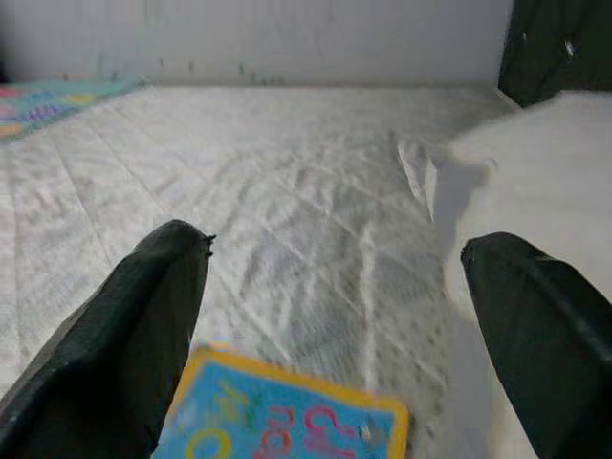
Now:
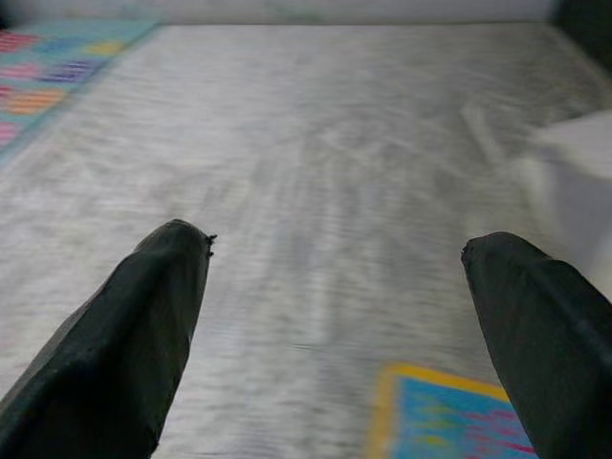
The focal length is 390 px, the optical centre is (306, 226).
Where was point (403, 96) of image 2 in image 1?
[338, 133]
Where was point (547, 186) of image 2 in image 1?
[436, 188]
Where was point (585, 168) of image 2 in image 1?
[459, 158]
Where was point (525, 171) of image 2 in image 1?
[427, 184]
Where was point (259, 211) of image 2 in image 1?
[145, 213]
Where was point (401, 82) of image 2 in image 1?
[341, 125]
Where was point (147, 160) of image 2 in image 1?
[64, 173]
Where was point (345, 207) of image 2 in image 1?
[235, 212]
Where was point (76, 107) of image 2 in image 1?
[27, 136]
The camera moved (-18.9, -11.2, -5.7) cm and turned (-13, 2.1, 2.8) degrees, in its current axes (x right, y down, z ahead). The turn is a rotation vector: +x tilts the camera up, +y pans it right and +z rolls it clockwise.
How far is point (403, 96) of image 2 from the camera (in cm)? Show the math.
Same point in image 1: (338, 133)
Lens distortion: small
Without the rotation = (338, 133) rotated by (13, -2.1, -2.8) degrees = (318, 31)
Disparity in x = 318 - 403 = -85 px
Pixels from centre = 318 - 306 = 12 px
Depth = (focal length × move right - pixels from centre × move ahead) / disparity = (390 × (-18.9) - 12 × (-5.7)) / (-85) = (-7371 - (-68.4)) / (-85) = -7302.6 / (-85) = 85.9 cm
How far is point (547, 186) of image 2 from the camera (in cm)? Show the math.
Same point in image 1: (436, 188)
Lens distortion: small
Without the rotation = (436, 188) rotated by (13, -2.1, -2.8) degrees = (422, 90)
Disparity in x = 422 - 547 = -125 px
Pixels from centre = 422 - 306 = 116 px
Depth = (focal length × move right - pixels from centre × move ahead) / disparity = (390 × (-18.9) - 116 × (-5.7)) / (-125) = (-7371 - (-661.2)) / (-125) = -6709.8 / (-125) = 53.7 cm
